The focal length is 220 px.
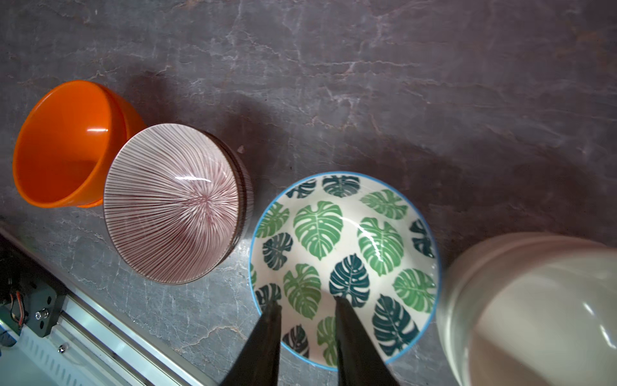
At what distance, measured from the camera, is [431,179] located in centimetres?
19.1

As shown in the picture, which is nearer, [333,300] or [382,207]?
[382,207]

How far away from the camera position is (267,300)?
0.497 feet

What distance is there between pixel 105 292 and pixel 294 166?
0.287 meters

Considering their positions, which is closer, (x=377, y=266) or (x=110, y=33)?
(x=377, y=266)

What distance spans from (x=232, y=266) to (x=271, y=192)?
87 millimetres

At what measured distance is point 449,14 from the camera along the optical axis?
0.186 meters

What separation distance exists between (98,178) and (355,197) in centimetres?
21.1

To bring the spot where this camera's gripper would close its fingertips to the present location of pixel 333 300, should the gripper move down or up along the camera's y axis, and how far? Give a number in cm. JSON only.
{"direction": "down", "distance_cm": 3.6}

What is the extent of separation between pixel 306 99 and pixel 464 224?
0.178 meters

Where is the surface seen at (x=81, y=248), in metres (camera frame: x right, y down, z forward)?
(-0.292, 0.072, 0.283)

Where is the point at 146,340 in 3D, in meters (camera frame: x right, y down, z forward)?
(-0.192, 0.170, 0.261)

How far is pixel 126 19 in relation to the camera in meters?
0.264

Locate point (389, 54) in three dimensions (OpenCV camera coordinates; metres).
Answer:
(0.078, -0.114, 0.197)

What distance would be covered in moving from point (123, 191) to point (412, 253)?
0.752 feet

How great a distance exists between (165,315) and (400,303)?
0.858 ft

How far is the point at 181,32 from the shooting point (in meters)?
0.247

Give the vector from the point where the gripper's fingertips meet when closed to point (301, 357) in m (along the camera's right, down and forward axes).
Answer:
(-0.003, 0.053, 0.047)

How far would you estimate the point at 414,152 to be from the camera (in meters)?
0.193

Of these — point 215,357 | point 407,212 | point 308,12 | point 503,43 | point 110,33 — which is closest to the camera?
point 407,212

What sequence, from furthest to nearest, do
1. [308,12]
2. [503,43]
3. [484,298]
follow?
1. [308,12]
2. [503,43]
3. [484,298]

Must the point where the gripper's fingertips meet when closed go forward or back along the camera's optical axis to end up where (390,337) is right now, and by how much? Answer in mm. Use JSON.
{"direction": "forward", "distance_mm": 49}

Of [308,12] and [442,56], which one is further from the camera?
[308,12]

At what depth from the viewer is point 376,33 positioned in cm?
19.9

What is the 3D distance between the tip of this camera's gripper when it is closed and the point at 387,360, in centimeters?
8.4

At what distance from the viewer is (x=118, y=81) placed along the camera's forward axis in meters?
0.268

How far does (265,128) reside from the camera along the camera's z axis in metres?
0.225
